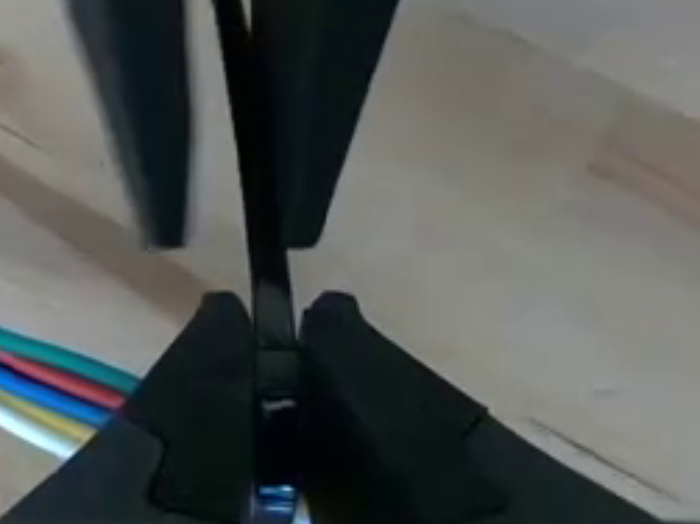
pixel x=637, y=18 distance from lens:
8.2 inches.
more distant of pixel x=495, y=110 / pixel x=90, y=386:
Pixel x=495, y=110.
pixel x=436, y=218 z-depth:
6.7 inches.
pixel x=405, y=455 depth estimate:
2.8 inches.
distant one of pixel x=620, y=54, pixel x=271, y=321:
Pixel x=620, y=54.
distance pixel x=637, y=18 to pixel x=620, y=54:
0.5 inches.
